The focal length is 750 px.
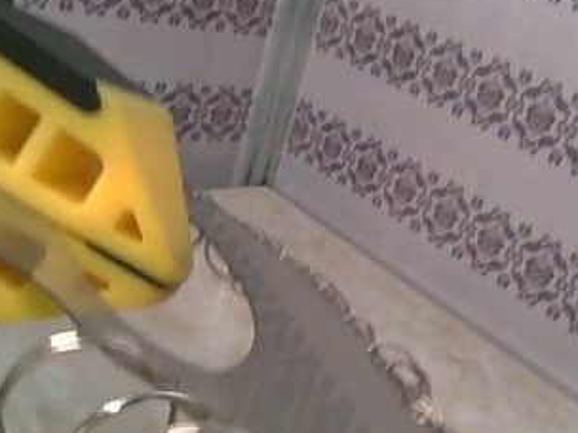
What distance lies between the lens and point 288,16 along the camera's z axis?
885 mm

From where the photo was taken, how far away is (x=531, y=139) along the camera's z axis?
0.69 metres

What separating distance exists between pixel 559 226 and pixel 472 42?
0.20 meters

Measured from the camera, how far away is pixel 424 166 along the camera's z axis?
78.5 centimetres

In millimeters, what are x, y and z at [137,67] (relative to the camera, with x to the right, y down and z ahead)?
(-158, -158, 808)

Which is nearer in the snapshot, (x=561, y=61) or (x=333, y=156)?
(x=561, y=61)

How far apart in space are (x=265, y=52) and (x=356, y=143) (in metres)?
0.16

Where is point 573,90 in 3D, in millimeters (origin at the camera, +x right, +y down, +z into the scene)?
(257, -115, 658)

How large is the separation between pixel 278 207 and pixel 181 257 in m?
0.72

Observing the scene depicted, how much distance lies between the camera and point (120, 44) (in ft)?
2.57

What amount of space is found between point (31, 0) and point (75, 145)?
0.63 metres

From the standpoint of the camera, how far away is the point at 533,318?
0.70m

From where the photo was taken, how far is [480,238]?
0.74 m

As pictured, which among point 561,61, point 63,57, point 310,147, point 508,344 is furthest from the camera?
point 310,147

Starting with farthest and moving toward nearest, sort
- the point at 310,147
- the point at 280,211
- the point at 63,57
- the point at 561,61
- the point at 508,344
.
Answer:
the point at 310,147 > the point at 280,211 > the point at 508,344 > the point at 561,61 > the point at 63,57

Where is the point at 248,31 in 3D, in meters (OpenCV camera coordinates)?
(-0.046, -0.214, 0.875)

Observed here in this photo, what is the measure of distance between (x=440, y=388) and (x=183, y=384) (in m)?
0.52

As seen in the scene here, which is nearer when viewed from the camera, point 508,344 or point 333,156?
point 508,344

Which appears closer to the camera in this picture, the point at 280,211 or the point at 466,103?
the point at 466,103

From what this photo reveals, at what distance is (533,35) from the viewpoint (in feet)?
2.25

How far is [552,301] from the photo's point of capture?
68.3 centimetres

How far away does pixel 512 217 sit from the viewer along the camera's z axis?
0.71 meters

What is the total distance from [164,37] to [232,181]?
0.22 meters
